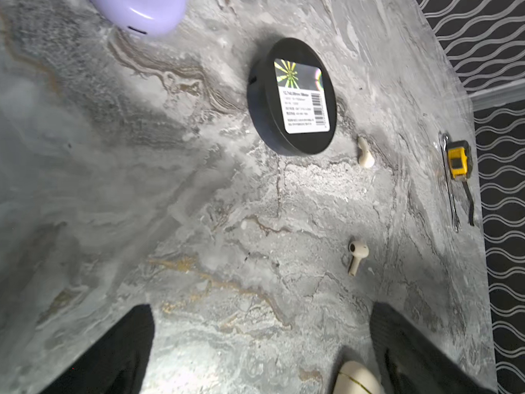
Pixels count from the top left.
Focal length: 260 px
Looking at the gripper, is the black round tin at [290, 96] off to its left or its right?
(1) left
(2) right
2
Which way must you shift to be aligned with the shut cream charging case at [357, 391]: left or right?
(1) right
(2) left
1
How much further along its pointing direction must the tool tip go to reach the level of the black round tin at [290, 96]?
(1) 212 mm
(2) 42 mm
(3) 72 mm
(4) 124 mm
4
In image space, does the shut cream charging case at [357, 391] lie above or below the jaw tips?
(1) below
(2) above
1
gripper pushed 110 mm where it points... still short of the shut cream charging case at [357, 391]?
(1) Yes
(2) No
2
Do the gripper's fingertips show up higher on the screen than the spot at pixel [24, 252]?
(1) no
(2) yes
1
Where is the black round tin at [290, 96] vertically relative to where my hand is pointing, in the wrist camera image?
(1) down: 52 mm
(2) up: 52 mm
2
